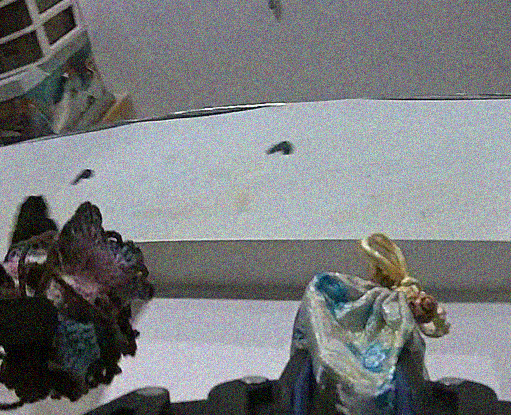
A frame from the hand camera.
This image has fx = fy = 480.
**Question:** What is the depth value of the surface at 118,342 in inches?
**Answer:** 7.7 inches

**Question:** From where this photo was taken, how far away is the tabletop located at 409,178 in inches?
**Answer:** 16.7 inches

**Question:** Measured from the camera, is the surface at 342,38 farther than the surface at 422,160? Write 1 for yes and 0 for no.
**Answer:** 1

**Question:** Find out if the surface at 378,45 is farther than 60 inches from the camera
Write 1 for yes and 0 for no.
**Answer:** 0

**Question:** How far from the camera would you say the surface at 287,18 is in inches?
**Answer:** 43.6 inches

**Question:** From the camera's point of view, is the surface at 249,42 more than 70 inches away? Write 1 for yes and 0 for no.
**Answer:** 0

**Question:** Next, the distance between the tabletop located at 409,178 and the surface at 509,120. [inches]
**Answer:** 6.0 inches

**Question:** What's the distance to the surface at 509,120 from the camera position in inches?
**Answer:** 18.0 inches

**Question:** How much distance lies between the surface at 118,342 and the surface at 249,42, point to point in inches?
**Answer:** 43.0 inches

